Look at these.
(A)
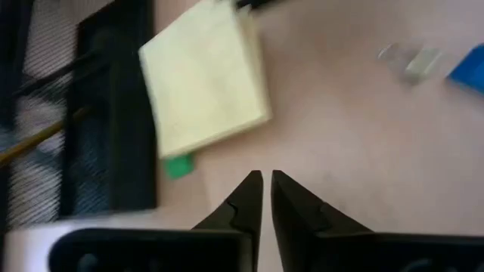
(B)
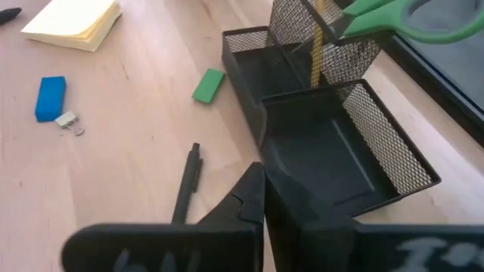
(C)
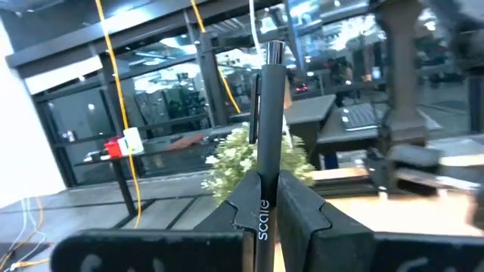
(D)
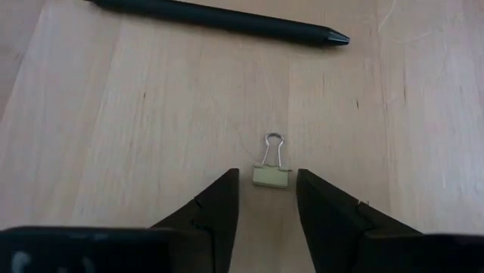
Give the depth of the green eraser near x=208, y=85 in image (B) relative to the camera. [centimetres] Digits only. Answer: 26.0
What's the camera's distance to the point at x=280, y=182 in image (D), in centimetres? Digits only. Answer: 10.3
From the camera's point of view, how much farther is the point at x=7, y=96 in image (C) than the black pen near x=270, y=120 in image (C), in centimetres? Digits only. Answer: 349.0
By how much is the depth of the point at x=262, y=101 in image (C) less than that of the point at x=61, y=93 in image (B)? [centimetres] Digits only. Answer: 13.7
